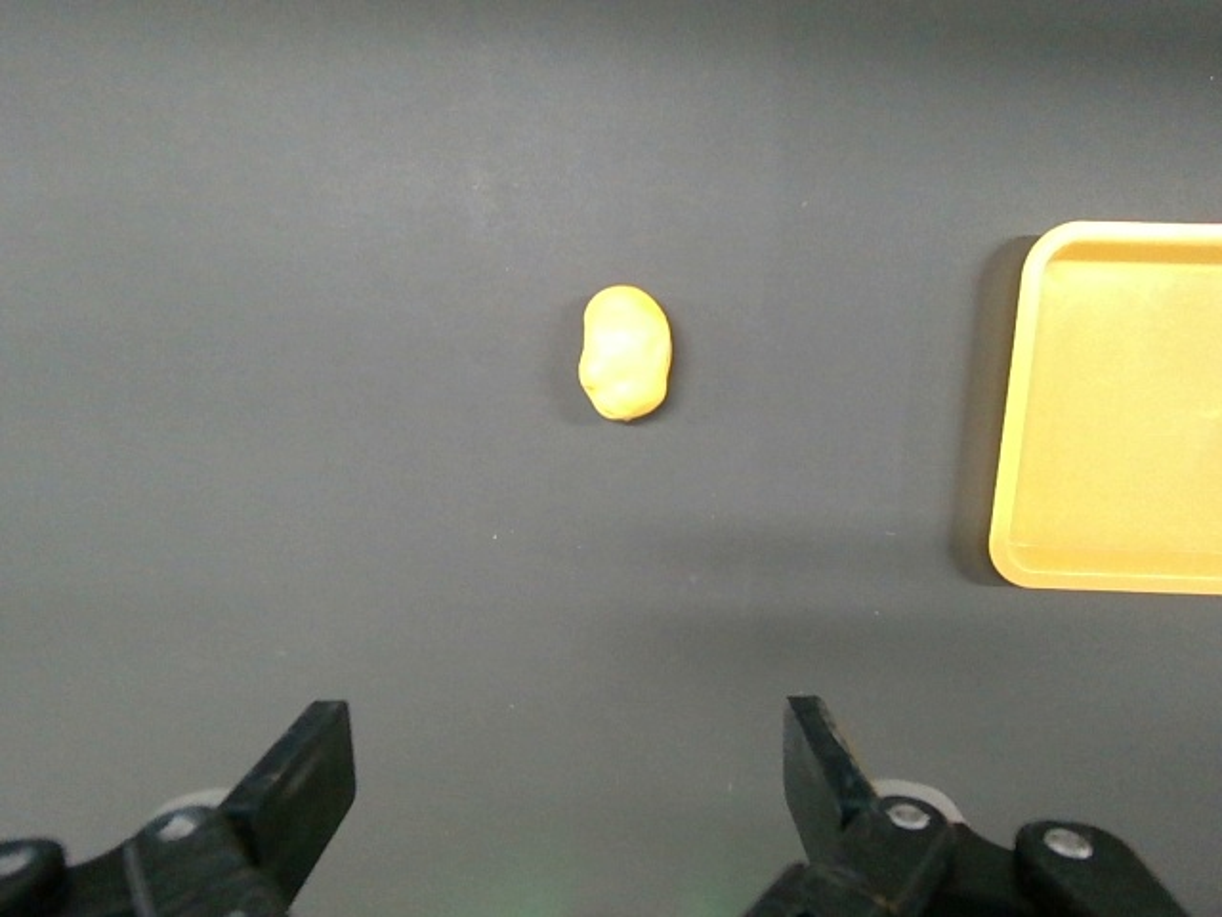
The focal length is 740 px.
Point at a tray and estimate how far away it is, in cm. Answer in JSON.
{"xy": [1110, 469], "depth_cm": 55.8}
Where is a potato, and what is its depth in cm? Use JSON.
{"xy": [625, 354], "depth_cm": 51.3}
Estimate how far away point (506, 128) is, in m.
0.532
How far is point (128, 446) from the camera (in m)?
0.586
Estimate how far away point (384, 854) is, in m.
0.649
